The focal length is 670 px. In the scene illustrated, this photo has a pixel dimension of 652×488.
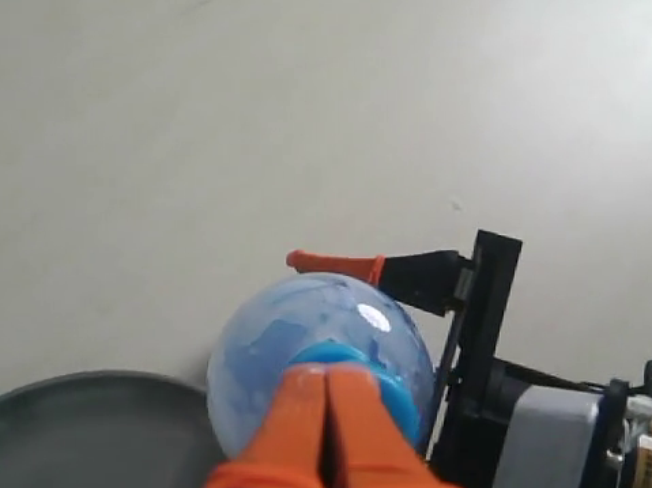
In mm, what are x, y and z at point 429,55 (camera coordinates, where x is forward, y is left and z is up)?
(544, -84, 153)

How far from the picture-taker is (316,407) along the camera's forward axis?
3.95 inches

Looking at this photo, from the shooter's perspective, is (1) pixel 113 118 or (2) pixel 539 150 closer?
(1) pixel 113 118

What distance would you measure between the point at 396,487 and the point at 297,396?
0.087 feet

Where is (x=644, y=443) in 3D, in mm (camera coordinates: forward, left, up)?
(293, -138, -87)

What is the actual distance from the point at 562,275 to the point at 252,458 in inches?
17.30

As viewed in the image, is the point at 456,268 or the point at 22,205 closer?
the point at 456,268

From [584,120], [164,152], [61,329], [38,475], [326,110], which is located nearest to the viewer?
[38,475]

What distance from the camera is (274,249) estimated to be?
1.477 feet

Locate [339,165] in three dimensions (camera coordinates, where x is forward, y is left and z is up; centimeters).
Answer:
(48.7, -1.0, 5.7)

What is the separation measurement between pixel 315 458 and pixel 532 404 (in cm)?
18.7

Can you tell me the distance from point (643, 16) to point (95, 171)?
0.492 m

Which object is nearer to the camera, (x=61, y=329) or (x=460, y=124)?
(x=61, y=329)

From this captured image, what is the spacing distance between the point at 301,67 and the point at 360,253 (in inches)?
6.20

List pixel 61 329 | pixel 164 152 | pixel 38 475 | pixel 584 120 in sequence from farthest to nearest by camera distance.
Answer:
pixel 584 120
pixel 164 152
pixel 61 329
pixel 38 475

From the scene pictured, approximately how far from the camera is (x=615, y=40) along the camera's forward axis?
0.591 meters

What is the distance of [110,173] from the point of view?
449 mm

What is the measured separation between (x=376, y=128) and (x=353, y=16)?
4.14 inches

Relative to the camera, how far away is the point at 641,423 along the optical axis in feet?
0.965

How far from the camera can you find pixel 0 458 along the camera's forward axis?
0.366 m

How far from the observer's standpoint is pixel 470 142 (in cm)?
51.7

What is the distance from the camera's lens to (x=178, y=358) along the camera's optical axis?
16.14 inches

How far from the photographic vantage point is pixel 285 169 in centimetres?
47.6
